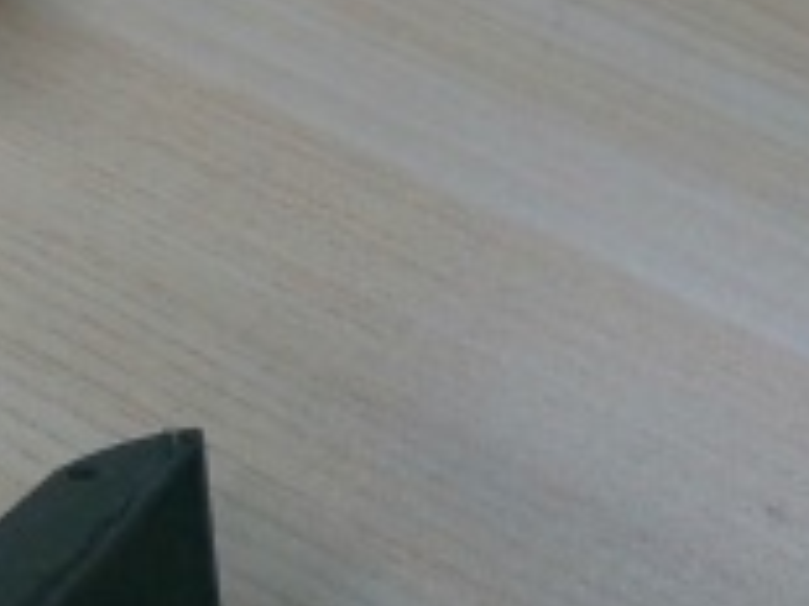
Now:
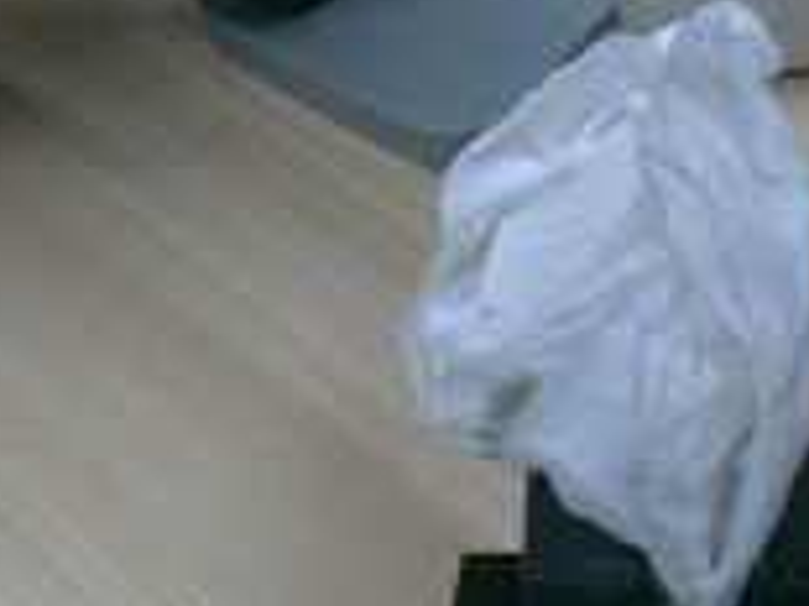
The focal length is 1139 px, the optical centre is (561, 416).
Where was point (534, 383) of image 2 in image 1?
moved
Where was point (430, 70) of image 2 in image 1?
out of view
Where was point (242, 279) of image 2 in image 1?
out of view
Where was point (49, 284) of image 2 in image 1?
out of view
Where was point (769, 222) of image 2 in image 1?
out of view
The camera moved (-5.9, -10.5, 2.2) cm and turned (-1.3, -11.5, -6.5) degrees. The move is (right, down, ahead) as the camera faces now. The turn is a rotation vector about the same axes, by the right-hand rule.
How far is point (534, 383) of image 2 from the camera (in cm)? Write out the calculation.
Match in image 1: it moved, so can't triangulate
Estimated depth ~ 8.7 cm
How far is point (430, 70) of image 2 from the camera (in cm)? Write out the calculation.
Match in image 1: out of view, so can't triangulate
Estimated depth ~ 17.5 cm
